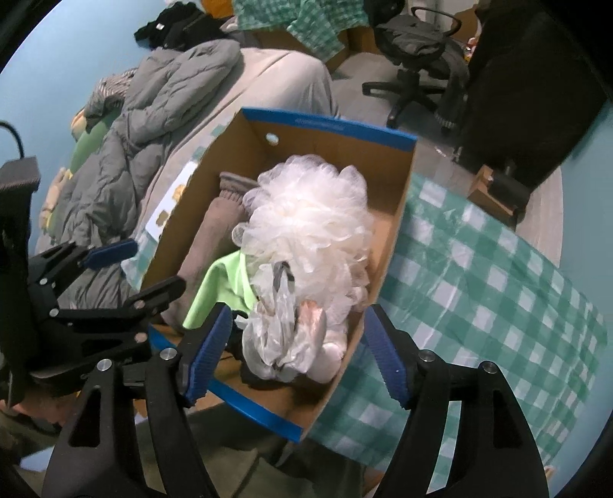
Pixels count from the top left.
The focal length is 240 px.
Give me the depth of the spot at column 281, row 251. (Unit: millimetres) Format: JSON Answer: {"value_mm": 185}
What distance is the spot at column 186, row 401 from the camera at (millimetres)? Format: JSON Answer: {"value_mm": 60}
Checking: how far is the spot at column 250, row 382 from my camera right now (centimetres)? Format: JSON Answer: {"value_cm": 22.6}
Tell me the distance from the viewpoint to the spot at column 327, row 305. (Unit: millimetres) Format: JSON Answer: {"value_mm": 187}
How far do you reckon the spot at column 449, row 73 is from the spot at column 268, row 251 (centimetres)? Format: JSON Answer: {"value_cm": 109.1}
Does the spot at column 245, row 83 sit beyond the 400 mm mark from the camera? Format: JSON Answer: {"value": true}
